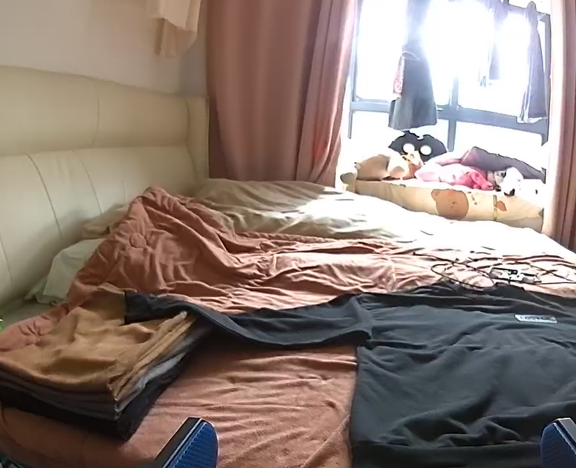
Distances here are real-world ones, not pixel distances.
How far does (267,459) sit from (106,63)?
5.134 ft

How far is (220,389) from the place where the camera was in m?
0.517

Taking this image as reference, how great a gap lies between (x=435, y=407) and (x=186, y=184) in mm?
1684

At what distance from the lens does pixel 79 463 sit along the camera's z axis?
380 millimetres

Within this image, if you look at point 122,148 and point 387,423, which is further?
point 122,148

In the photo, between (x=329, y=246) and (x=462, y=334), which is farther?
(x=329, y=246)

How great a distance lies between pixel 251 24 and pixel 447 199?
145.2cm

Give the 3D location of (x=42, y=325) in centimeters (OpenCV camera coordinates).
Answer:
(-55.7, 16.4, 73.2)

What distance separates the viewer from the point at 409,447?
0.357 m

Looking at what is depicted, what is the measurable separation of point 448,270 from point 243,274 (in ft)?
1.815

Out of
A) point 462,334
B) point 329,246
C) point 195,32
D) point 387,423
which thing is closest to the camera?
point 387,423

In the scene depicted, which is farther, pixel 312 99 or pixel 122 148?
pixel 312 99

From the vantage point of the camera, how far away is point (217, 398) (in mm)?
494

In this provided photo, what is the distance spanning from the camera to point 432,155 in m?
2.436

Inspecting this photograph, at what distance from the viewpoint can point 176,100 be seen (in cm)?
187.0

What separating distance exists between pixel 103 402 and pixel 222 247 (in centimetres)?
77.4

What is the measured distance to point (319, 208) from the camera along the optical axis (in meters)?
1.584

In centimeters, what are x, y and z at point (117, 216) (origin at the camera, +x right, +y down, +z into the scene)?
(-51.1, -7.1, 109.8)

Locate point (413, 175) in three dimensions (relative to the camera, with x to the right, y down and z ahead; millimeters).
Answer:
(711, -354, 2183)

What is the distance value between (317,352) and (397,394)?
17.7cm

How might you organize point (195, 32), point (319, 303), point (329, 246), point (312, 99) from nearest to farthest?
point (319, 303) → point (329, 246) → point (195, 32) → point (312, 99)

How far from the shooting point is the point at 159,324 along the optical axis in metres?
0.564

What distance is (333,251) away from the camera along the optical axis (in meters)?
1.216
